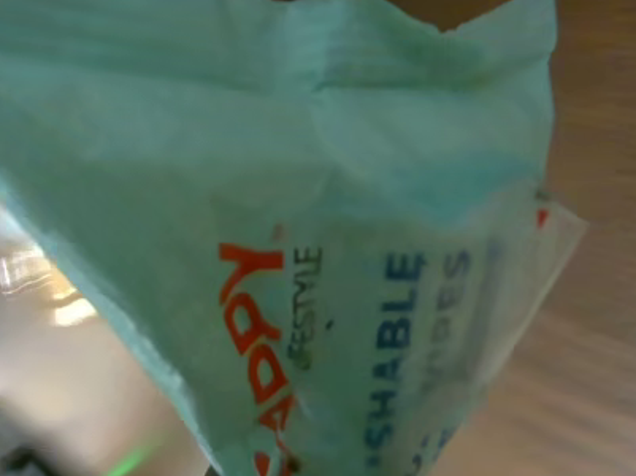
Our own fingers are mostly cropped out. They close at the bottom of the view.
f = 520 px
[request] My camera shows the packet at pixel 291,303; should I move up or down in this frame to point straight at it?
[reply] up
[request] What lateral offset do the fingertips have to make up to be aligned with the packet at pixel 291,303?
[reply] left 0.2 cm
